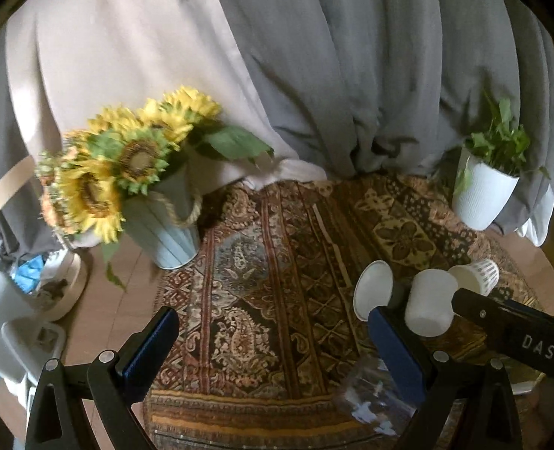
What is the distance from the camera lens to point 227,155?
12.07 inches

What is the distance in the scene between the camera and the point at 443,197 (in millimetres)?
428

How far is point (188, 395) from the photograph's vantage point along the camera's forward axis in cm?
20.1

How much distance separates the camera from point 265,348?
0.810 ft

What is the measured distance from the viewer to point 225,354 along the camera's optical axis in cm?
24.3

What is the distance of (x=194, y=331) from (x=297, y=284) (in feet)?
0.519

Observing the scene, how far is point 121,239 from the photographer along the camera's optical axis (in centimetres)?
45.0

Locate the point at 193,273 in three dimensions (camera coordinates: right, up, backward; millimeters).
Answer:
(-135, -77, -350)

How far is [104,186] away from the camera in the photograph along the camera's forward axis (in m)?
0.168

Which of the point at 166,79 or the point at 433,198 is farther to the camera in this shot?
the point at 433,198

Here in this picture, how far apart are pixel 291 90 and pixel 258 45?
101mm

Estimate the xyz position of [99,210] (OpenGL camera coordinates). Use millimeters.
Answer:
(-190, 20, -194)

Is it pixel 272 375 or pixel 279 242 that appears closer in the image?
pixel 272 375

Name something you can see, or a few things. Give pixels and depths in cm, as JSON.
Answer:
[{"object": "table", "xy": [110, 312], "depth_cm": 29.7}, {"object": "white cup", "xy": [432, 303], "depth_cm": 20.7}, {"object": "white-lined cup", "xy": [372, 293], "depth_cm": 25.9}]

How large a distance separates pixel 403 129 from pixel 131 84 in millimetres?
466

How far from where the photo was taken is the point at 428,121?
0.307 meters

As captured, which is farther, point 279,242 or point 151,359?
point 279,242

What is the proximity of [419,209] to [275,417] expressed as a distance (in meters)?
0.450
